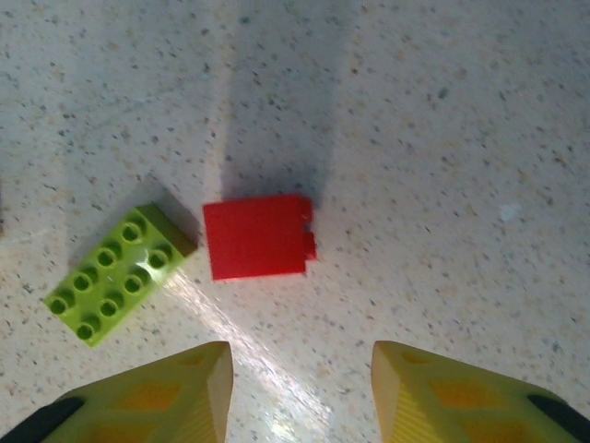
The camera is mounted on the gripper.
Q: Should the gripper head right in the camera's view if it wants to get sideways closer to the green lego @ (115,272)?
A: No.
Q: Compared with the spot now at the image centre, does the green lego @ (115,272) slip out of the picture later or earlier when the camera turns right?
A: Earlier.
